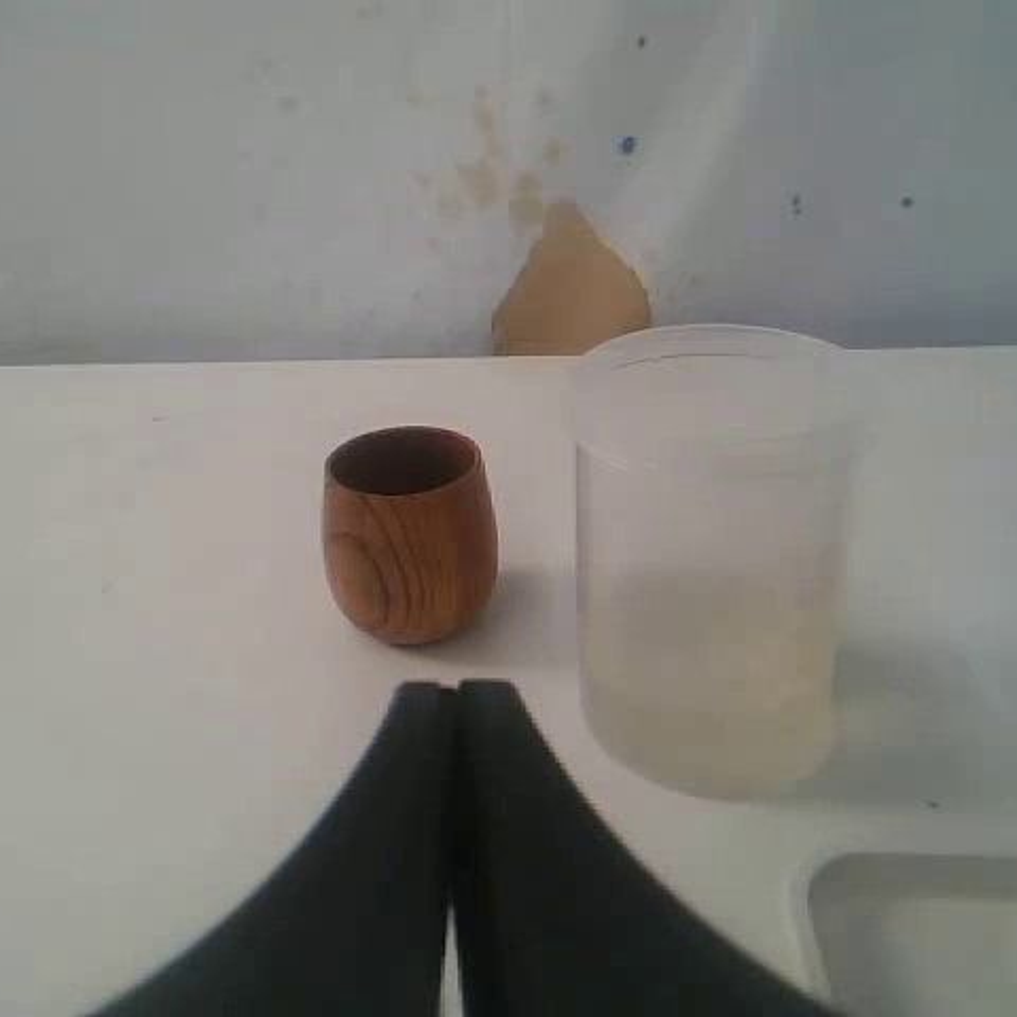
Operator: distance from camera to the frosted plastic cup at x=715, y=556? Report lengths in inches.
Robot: 12.7 in.
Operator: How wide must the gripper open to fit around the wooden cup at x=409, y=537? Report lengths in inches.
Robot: 2.8 in.
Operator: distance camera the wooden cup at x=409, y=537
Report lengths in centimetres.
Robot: 40.4 cm.
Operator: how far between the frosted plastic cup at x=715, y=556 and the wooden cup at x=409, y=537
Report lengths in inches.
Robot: 5.0 in.
